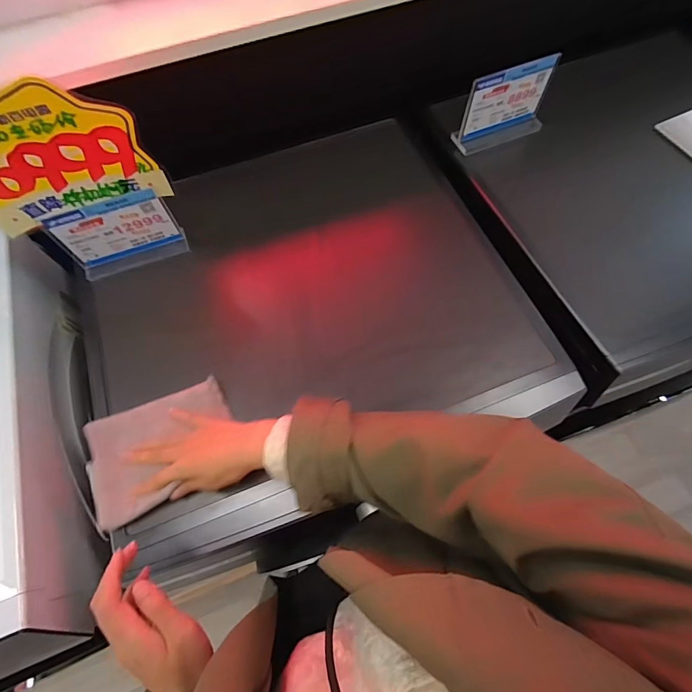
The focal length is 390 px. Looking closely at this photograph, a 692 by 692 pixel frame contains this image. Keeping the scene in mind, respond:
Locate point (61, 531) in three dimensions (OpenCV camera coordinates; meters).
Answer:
(-0.331, 0.216, 0.458)

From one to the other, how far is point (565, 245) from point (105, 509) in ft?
2.801

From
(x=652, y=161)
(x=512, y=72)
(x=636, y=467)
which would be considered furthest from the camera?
(x=636, y=467)

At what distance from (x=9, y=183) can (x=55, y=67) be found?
0.270m

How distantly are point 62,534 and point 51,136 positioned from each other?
43.9 centimetres

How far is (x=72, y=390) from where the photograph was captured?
591 mm

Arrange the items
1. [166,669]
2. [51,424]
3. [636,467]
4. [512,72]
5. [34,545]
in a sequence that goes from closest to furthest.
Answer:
1. [166,669]
2. [34,545]
3. [51,424]
4. [512,72]
5. [636,467]

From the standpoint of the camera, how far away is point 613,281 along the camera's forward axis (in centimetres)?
71.2

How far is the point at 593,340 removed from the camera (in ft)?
1.704

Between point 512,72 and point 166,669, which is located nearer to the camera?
point 166,669

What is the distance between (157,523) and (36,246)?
49.6cm

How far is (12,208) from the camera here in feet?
1.526

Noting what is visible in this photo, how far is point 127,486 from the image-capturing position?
0.437 meters

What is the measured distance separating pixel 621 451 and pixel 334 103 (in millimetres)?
1478

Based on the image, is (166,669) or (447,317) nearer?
(166,669)

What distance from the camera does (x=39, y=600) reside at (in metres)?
0.398

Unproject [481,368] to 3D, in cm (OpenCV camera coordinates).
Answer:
(18.2, 3.0, 53.0)

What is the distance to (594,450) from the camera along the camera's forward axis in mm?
1450

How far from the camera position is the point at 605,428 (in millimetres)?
1427

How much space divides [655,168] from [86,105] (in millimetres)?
832

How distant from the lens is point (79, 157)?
1.430 feet

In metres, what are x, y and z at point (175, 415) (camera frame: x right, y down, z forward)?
(-0.203, 0.083, 0.467)

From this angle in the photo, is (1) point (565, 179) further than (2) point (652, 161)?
Yes
